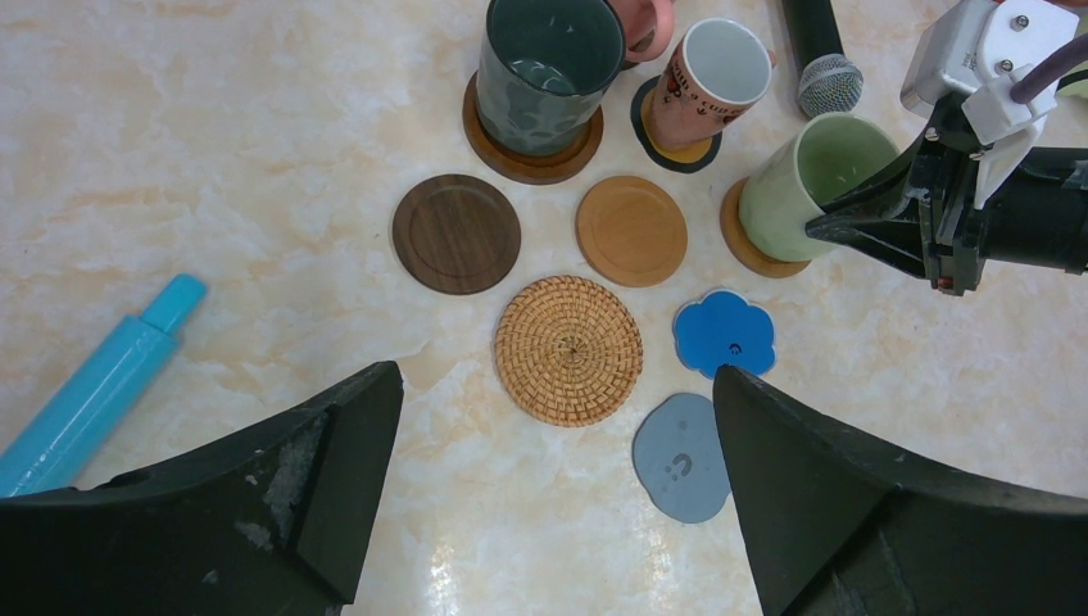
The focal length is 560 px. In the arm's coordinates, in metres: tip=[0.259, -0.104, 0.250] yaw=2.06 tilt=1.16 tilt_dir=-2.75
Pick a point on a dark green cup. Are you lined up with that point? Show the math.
Dark green cup: at (553, 39)
Spot straight below the gripper: (468, 433)
Error right in the picture: about 0.039 m
Error up in the picture: about 0.269 m
Picture right, in the arm's axes = (cos(yaw), sin(yaw)) = (cos(2.06), sin(2.06)) = (-0.470, 0.883)
Picture up, in the arm's axes = (-sin(yaw), cos(yaw)) = (-0.883, -0.470)
Move = error right * picture right + error up * picture up = 0.039 * (-0.470, 0.883) + 0.269 * (-0.883, -0.470) = (-0.256, -0.092) m
New position = tip + move = (0.259, -0.104) + (-0.256, -0.092) = (0.003, -0.196) m
Length of the move = sqrt((-0.256)^2 + (-0.092)^2) = 0.272 m
Lined up (within 0.02 m)? 0.272 >= 0.02, so no
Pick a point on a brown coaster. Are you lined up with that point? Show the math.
Brown coaster: at (569, 340)
Spot straight below the gripper: (468, 433)
Error right in the picture: about 0.067 m
Error up in the picture: about 0.066 m
Picture right, in the arm's axes = (cos(yaw), sin(yaw)) = (cos(2.06), sin(2.06)) = (-0.470, 0.883)
Picture up, in the arm's axes = (-sin(yaw), cos(yaw)) = (-0.883, -0.470)
Move = error right * picture right + error up * picture up = 0.067 * (-0.470, 0.883) + 0.066 * (-0.883, -0.470) = (-0.090, 0.028) m
New position = tip + move = (0.259, -0.104) + (-0.090, 0.028) = (0.169, -0.076) m
Length of the move = sqrt((-0.090)^2 + 0.028^2) = 0.094 m
Lined up (within 0.02 m)? 0.094 >= 0.02, so no
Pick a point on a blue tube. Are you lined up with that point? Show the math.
Blue tube: at (46, 456)
Spot straight below the gripper: (468, 433)
Error right in the picture: about -0.220 m
Error up in the picture: about -0.019 m
Picture right, in the arm's axes = (cos(yaw), sin(yaw)) = (cos(2.06), sin(2.06)) = (-0.470, 0.883)
Picture up, in the arm's axes = (-sin(yaw), cos(yaw)) = (-0.883, -0.470)
Move = error right * picture right + error up * picture up = -0.220 * (-0.470, 0.883) + (-0.019) * (-0.883, -0.470) = (0.120, -0.185) m
New position = tip + move = (0.259, -0.104) + (0.120, -0.185) = (0.379, -0.289) m
Length of the move = sqrt(0.120^2 + (-0.185)^2) = 0.221 m
Lined up (within 0.02 m)? 0.221 >= 0.02, so no
